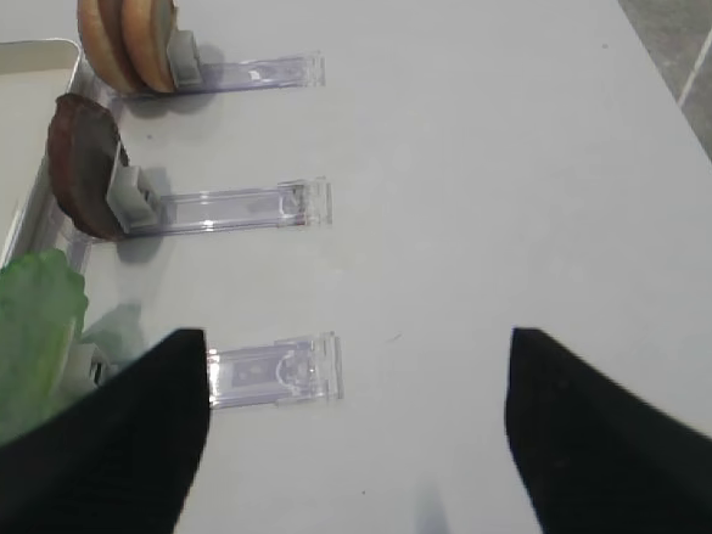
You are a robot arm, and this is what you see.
How much farther the spot at pixel (474, 146) is than the spot at pixel (290, 339) from the camera: 8.9 centimetres.
Comparing the spot at pixel (481, 481) and the spot at pixel (487, 15), the more distant object is the spot at pixel (487, 15).
Relative to the camera, the spot at pixel (422, 303) sits at a depth of 35.2 centimetres.
In this image, the depth of the spot at pixel (553, 363) is roughly 10.2 centimetres.
